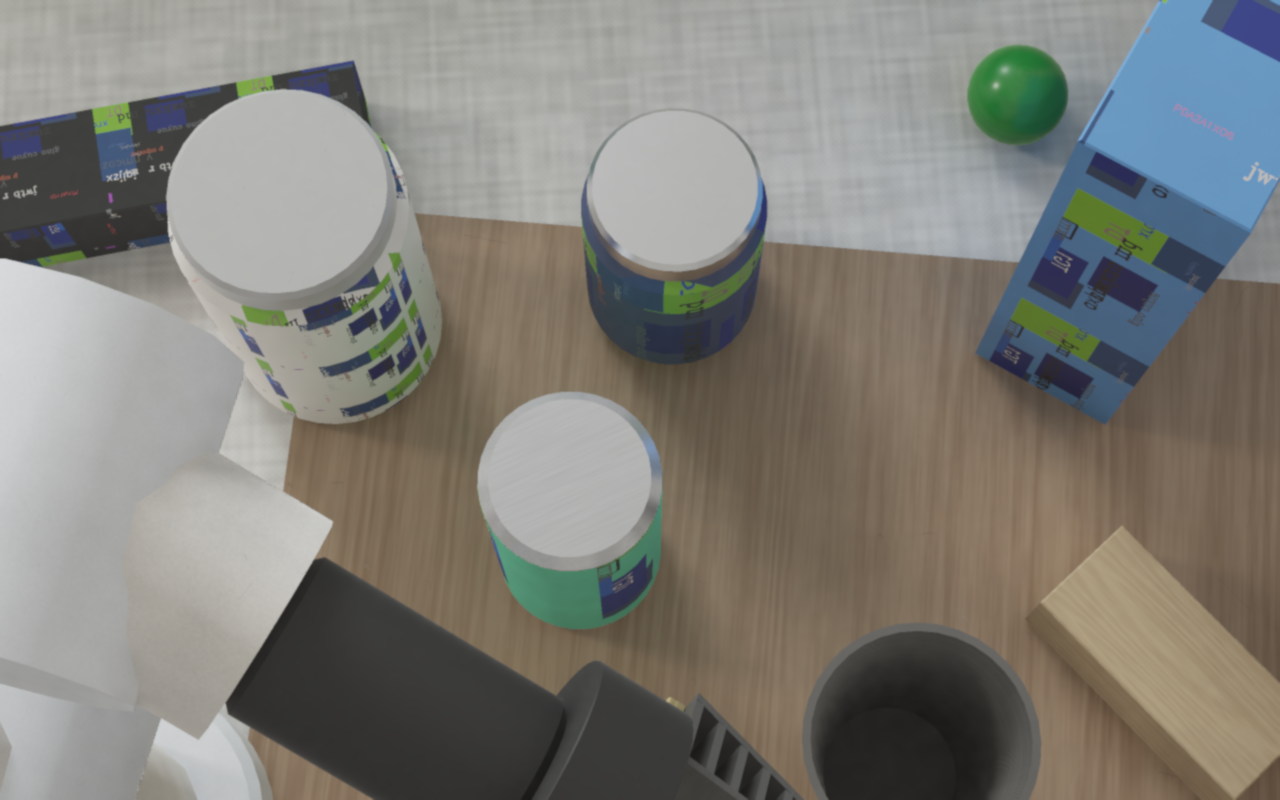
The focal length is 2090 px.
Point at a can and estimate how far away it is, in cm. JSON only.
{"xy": [573, 508], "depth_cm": 73.8}
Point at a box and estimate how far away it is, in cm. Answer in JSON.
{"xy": [1147, 204], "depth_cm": 68.1}
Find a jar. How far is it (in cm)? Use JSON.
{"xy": [673, 235], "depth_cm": 77.7}
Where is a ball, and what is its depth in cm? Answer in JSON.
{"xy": [1017, 94], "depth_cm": 87.2}
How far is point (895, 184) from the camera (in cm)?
90.4
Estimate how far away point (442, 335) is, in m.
0.885
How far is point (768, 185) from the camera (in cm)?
90.4
